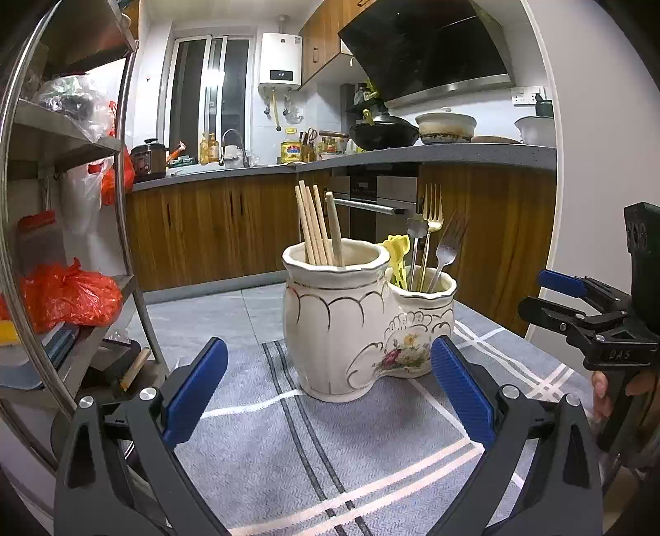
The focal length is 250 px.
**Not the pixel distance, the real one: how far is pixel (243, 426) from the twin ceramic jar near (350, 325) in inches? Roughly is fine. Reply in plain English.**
Estimated: 5in.

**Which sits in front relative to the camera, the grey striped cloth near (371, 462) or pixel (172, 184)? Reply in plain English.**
the grey striped cloth near (371, 462)

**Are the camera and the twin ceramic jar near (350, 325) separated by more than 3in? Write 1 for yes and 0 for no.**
1

